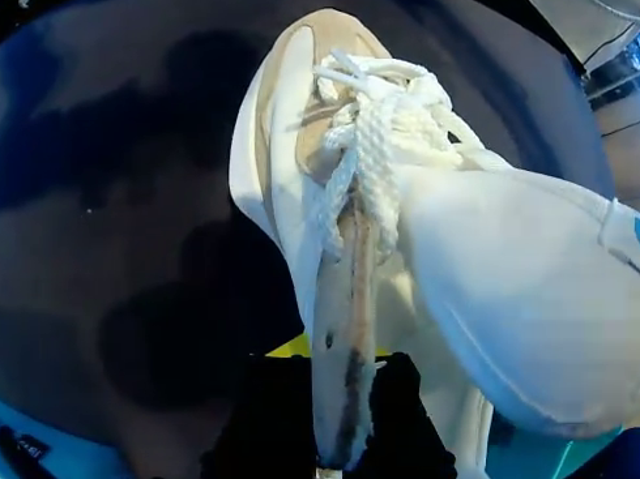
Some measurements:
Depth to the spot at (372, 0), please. The spot at (372, 0) sits about 26.5 centimeters away.
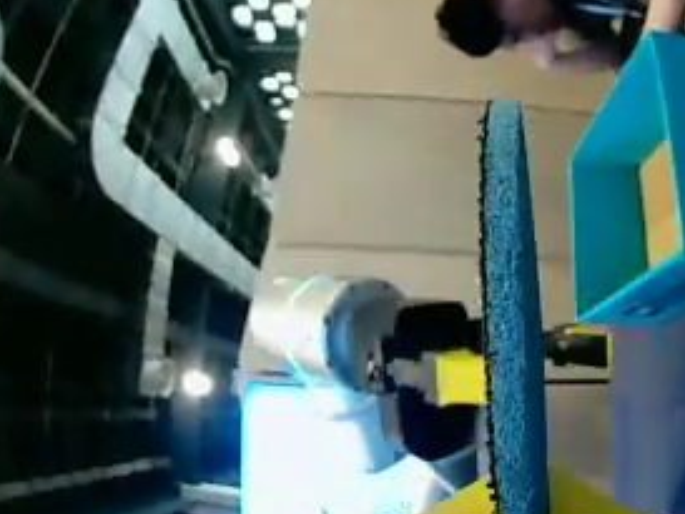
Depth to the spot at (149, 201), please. The spot at (149, 201) sits about 548.8 centimeters away.
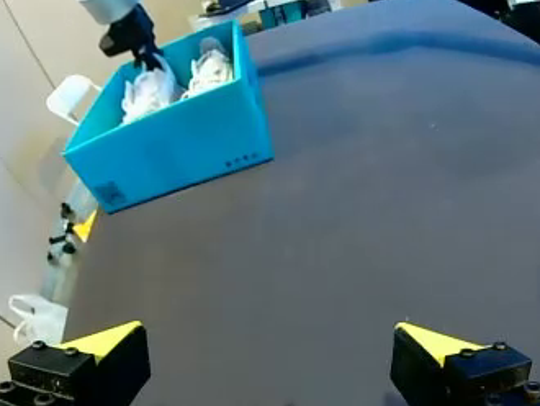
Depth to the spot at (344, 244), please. The spot at (344, 244) sits about 37.4 centimeters away.
